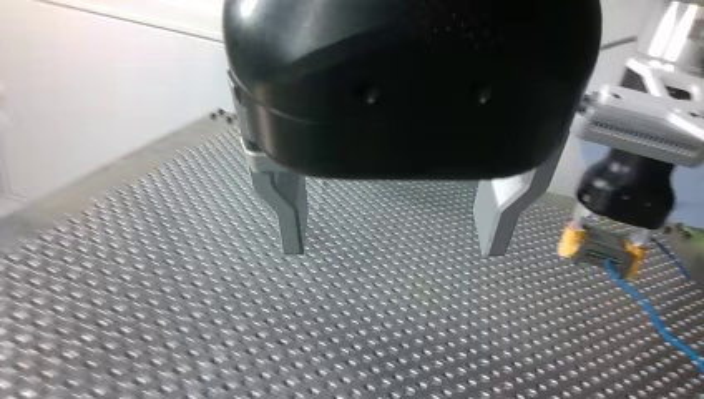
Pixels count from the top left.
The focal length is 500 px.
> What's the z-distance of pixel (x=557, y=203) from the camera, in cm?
81.8
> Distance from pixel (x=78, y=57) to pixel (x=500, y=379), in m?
1.538
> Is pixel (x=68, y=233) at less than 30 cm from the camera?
no
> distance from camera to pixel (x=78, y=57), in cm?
148.8
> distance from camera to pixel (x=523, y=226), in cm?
71.4
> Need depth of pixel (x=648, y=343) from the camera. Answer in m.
0.517
